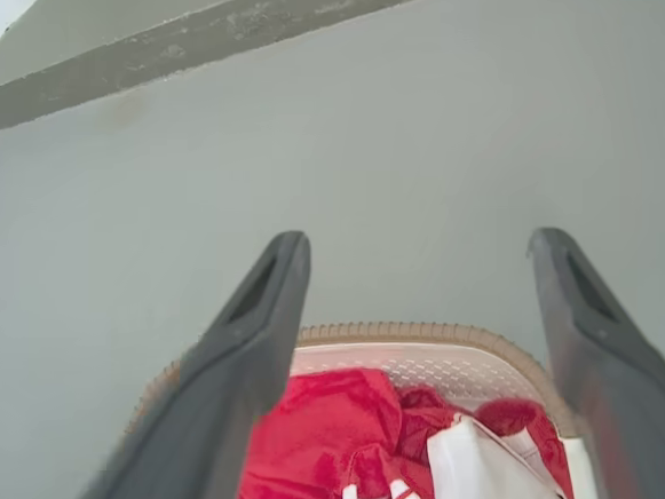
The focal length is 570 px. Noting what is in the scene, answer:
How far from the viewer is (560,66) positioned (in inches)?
17.46

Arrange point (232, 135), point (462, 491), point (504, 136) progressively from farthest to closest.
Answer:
1. point (232, 135)
2. point (504, 136)
3. point (462, 491)

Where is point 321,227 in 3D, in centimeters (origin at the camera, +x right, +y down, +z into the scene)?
(-0.9, -2.1, 52.1)

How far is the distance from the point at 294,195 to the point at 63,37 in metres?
0.45

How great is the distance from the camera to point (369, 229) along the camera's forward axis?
493 millimetres

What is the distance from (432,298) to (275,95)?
1.000 feet

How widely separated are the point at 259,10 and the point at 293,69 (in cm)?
7.3

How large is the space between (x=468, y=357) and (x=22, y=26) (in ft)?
2.75

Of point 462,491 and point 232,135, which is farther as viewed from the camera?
point 232,135

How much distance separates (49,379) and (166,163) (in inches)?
10.37

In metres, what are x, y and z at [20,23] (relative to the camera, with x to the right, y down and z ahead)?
(-0.456, -0.332, 0.840)

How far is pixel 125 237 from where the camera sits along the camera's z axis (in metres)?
0.66

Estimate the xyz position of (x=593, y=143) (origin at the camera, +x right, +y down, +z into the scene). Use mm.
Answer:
(203, -81, 408)

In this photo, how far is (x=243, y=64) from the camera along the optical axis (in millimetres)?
659

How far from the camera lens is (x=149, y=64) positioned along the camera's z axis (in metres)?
0.71

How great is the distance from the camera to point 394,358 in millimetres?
351

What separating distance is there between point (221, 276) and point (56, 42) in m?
0.44

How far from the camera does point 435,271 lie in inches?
17.53

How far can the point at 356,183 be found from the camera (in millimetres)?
516

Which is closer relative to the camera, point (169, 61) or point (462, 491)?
point (462, 491)

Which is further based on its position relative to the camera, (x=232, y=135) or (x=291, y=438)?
(x=232, y=135)

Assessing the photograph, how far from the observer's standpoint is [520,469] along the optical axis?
0.33 meters

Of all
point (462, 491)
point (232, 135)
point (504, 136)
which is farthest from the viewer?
point (232, 135)
